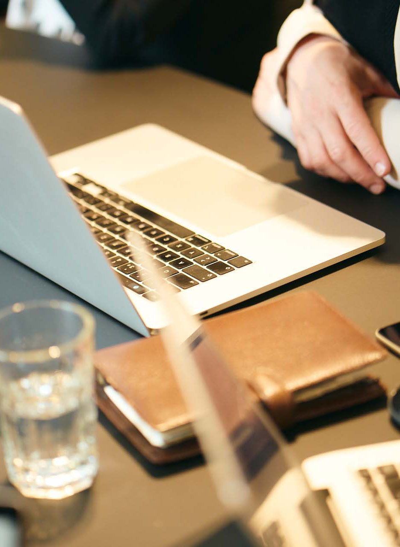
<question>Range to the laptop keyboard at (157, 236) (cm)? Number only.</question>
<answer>105.5</answer>
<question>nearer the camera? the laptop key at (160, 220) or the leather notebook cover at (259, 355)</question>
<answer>leather notebook cover</answer>
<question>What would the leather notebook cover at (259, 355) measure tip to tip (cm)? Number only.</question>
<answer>21.1</answer>
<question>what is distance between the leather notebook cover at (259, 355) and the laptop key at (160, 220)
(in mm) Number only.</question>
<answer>277</answer>
